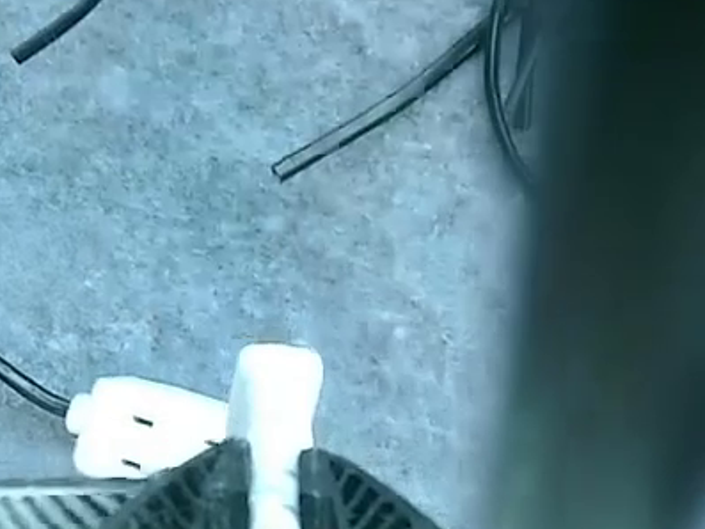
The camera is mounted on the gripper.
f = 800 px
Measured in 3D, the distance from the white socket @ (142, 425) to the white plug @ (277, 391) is 8.9 centimeters.
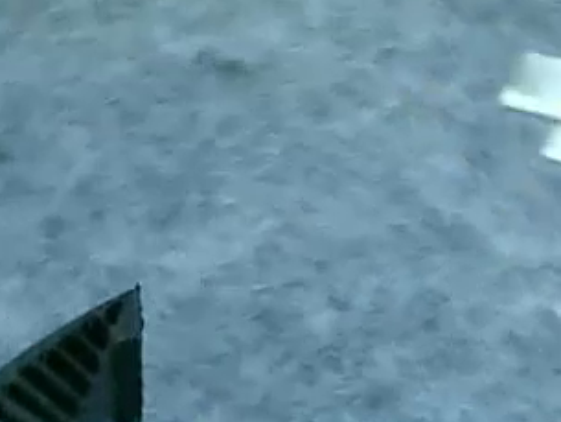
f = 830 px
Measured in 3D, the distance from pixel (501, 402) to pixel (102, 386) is 8.4 centimeters.
